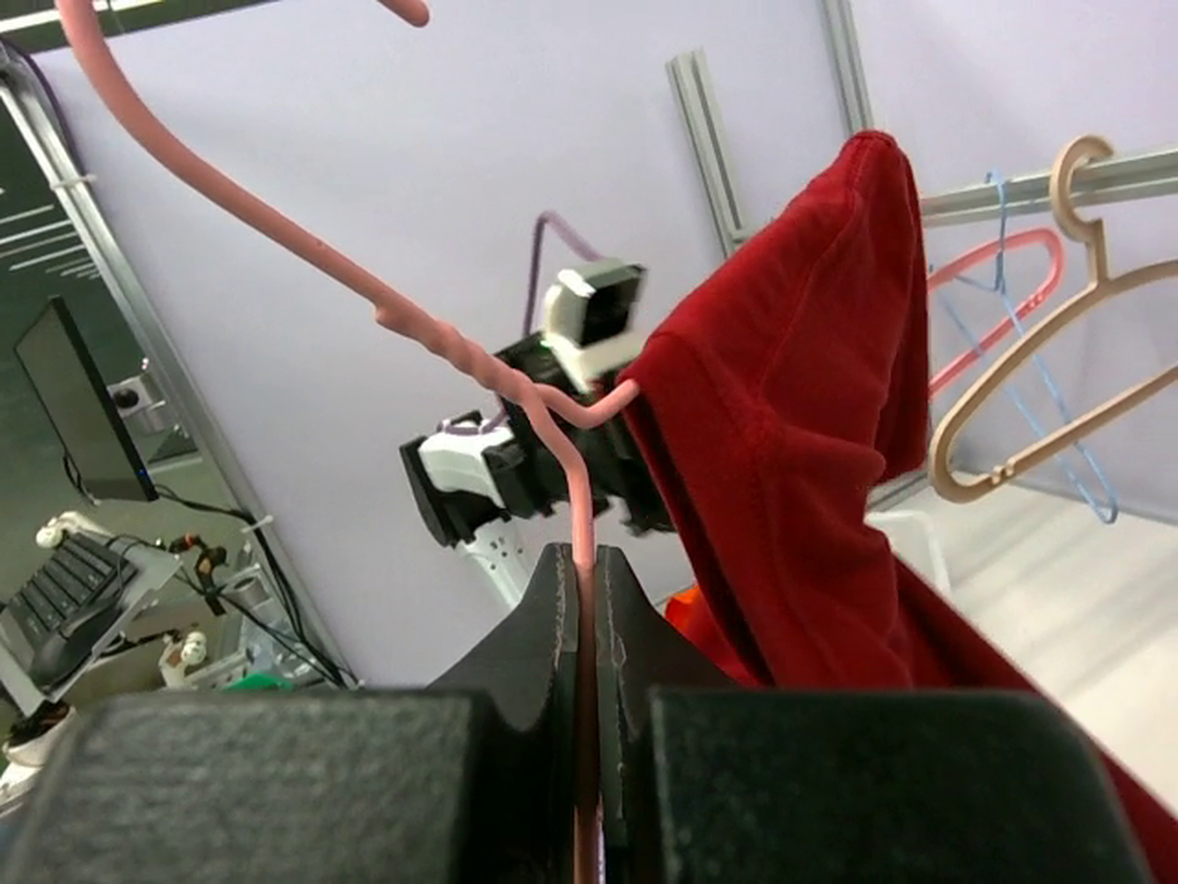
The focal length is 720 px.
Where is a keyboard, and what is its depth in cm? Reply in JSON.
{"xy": [65, 592], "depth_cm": 85.2}
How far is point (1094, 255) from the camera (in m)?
0.562
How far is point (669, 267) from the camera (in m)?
0.998
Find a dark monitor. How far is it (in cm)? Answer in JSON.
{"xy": [76, 404], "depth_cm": 72.2}
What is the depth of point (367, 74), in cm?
83.3
